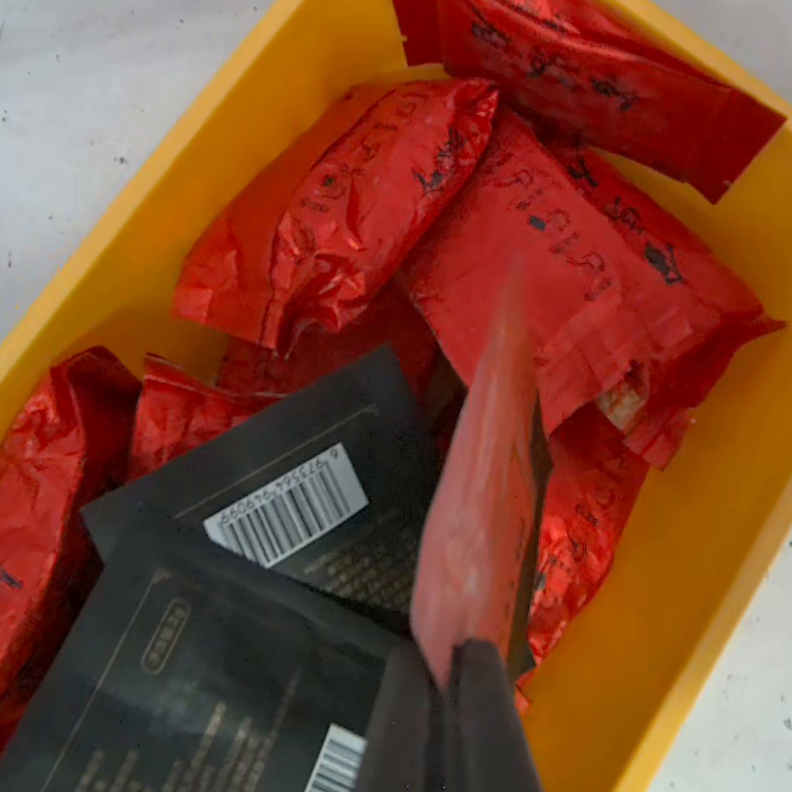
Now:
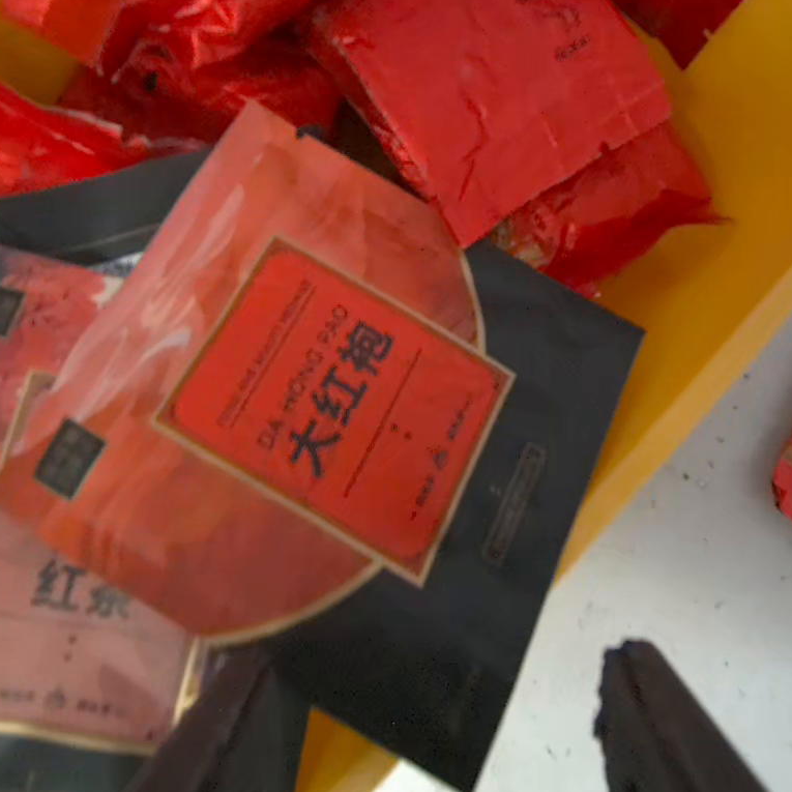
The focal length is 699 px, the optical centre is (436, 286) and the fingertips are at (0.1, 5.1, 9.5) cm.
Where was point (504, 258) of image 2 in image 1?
[604, 418]
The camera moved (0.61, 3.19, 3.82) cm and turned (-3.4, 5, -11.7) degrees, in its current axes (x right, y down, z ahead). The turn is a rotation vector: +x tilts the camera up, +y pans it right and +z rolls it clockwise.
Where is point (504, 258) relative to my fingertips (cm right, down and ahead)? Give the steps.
Same point in image 1: (604, 418)
Lens distortion: small, but non-square pixels can throw off triangulation
Estimated depth ~ 13.6 cm
Right of the camera = (x - centre x) * depth / focal length = (504 - 436) * 13.6 / 699 = 1.3 cm
Down from the camera = (y - centre y) * depth / focal length = (258 - 286) * 13.6 / 699 = -0.5 cm
Offset = (right, down, depth) - fingertips = (1.3, -0.5, 13.6) - (0.1, 5.1, 9.5) = (1.2, -5.6, 4.1) cm
Would the fingertips close on that exact spot? no
